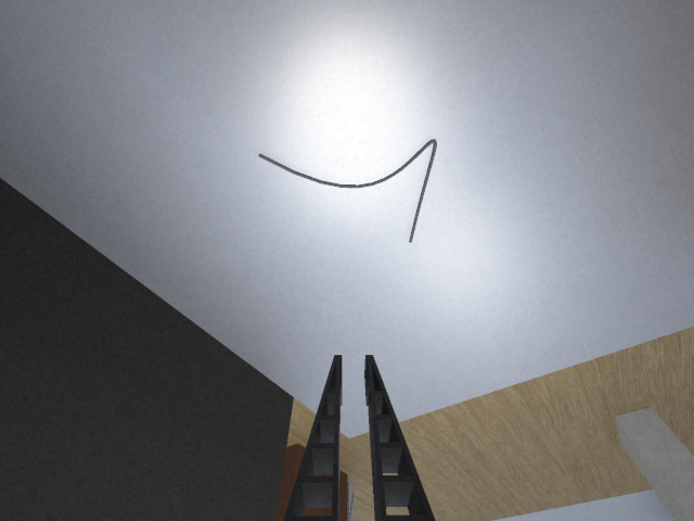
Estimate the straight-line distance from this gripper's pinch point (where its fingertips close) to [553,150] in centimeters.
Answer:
32.9

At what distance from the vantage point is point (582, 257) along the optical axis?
1.311 feet

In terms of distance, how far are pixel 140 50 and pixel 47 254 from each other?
0.439 metres

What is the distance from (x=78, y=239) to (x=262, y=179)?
1.544ft

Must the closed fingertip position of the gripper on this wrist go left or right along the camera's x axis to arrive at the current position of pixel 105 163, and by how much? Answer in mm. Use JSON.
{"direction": "left", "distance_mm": 262}

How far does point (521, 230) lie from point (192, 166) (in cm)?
39.1

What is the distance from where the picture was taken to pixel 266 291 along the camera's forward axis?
429mm

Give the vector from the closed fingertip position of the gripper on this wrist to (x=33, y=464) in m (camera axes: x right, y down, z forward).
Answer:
(-0.406, 0.216, 0.257)

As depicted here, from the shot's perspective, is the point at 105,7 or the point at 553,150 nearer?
the point at 105,7

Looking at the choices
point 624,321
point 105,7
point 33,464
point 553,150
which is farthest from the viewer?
point 624,321

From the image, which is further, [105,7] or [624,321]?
[624,321]

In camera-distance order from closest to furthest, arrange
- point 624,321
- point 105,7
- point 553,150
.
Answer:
1. point 105,7
2. point 553,150
3. point 624,321

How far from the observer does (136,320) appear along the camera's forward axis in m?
0.587

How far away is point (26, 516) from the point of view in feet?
1.199

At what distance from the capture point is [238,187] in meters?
0.341

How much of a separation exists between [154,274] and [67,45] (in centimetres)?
25.3

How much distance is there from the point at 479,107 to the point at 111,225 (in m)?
0.436

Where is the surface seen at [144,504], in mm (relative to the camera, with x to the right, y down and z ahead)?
(-313, 376, 468)

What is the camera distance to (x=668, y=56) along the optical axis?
0.275 metres

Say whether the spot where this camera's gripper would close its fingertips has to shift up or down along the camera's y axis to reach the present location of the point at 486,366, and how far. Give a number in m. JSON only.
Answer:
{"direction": "down", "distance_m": 0.139}

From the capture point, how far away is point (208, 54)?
0.271 metres

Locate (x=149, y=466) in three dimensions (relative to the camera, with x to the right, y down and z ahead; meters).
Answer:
(-0.324, 0.336, 0.496)

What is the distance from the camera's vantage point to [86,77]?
0.280m

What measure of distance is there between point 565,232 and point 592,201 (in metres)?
0.044

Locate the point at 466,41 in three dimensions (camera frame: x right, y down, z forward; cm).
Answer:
(10.6, -19.3, 26.7)

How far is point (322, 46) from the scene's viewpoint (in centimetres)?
26.8

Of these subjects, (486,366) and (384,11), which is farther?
(486,366)
